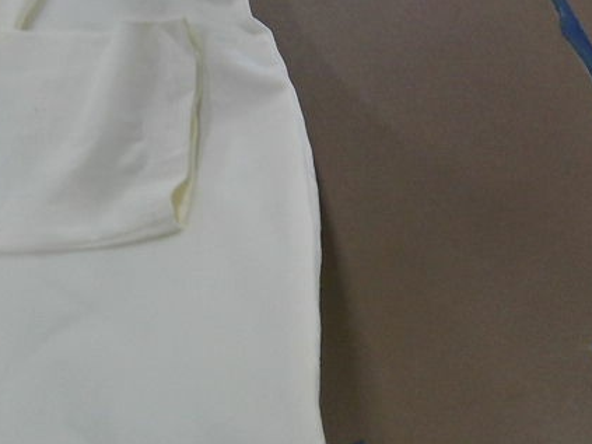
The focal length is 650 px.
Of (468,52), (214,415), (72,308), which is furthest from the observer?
(72,308)

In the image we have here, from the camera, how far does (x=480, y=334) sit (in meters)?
0.311

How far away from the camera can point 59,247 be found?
0.356m

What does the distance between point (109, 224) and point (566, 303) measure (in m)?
0.235

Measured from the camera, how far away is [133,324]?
1.113 feet

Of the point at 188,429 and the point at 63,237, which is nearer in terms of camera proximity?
the point at 188,429

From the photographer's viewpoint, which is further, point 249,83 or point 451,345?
point 249,83

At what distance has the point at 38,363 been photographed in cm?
34.8

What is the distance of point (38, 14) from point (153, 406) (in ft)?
0.754

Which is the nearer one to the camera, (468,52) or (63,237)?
(468,52)

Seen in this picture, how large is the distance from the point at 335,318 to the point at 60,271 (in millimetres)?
152

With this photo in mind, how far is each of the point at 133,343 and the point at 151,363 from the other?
0.051ft

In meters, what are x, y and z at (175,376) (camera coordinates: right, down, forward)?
(-0.059, 0.076, 0.321)

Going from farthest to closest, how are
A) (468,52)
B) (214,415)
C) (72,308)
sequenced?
(72,308) > (468,52) > (214,415)

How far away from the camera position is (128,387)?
0.331 meters

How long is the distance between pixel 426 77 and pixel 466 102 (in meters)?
0.024

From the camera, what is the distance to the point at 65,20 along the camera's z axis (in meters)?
0.366

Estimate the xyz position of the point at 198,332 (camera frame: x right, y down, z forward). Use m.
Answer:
(-0.049, 0.055, 0.324)

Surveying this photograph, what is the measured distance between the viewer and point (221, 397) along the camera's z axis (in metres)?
0.301

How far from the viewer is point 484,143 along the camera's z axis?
1.044 feet

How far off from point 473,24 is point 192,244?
0.183m

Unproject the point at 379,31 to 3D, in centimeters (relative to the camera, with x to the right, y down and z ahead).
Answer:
(4.4, -9.9, 33.3)

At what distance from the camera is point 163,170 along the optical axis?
34.8cm
